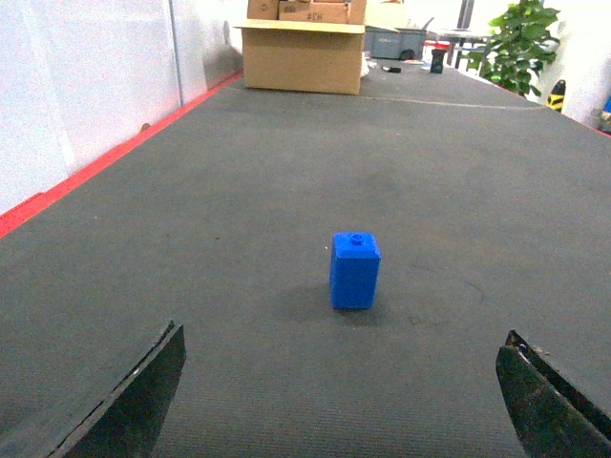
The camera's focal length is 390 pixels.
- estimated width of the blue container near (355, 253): 4.9 cm
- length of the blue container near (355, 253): 8.3 cm
